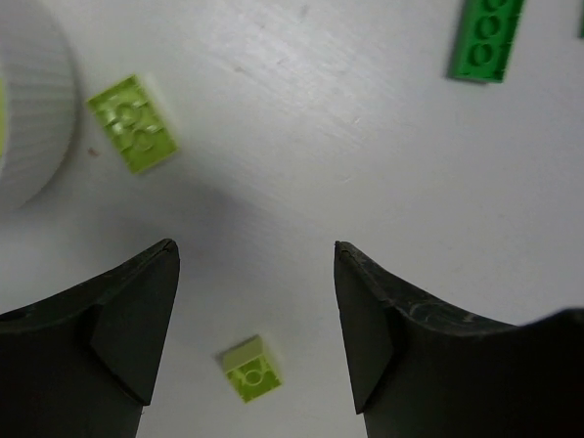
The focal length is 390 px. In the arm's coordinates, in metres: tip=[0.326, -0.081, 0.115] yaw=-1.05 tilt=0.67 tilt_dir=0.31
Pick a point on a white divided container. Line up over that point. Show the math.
White divided container: pixel (14, 42)
Where the gripper would land: (234, 195)
Error right in the picture ≈ -0.090 m
Error up in the picture ≈ 0.079 m
Picture right, in the arm's axes = (cos(yaw), sin(yaw)) = (cos(-1.05), sin(-1.05)) = (0.498, -0.867)
Picture up, in the arm's axes = (-sin(yaw), cos(yaw)) = (0.867, 0.498)
Move = error right × picture right + error up × picture up = -0.090 × (0.498, -0.867) + 0.079 × (0.867, 0.498) = (0.024, 0.117) m
New position = tip + move = (0.326, -0.081) + (0.024, 0.117) = (0.350, 0.036) m
Length of the move = √(0.024² + 0.117²) = 0.119 m
Lined up already (within 0.02 m)? 0.119 ≥ 0.02, so no
